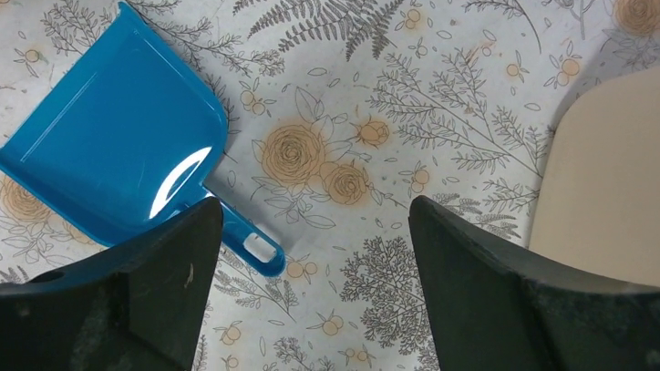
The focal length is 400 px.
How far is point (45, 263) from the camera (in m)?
0.258
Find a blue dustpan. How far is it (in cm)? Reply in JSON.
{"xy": [113, 151], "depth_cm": 25.6}
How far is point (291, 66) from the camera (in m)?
0.263
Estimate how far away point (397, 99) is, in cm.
26.8
